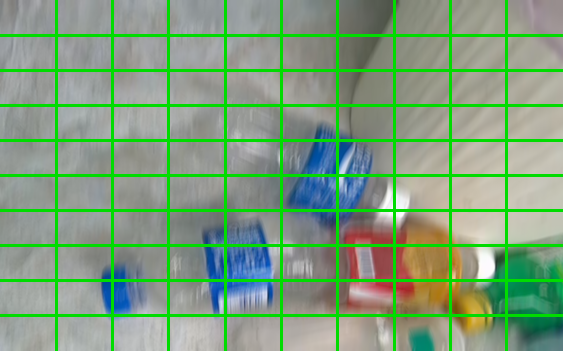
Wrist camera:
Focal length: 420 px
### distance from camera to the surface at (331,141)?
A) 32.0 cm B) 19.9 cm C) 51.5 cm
A) 32.0 cm

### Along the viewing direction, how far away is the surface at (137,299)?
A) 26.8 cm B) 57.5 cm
A) 26.8 cm

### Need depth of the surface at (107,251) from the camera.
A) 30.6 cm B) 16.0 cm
A) 30.6 cm

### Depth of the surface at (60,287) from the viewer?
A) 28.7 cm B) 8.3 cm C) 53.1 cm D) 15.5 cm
A) 28.7 cm

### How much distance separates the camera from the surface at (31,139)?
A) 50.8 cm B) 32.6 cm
B) 32.6 cm

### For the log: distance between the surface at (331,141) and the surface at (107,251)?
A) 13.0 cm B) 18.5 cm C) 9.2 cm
B) 18.5 cm

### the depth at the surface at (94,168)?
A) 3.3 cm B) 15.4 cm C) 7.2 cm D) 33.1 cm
D) 33.1 cm

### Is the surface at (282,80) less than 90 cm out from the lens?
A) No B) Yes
B) Yes

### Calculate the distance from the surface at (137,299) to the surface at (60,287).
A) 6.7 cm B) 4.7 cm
A) 6.7 cm

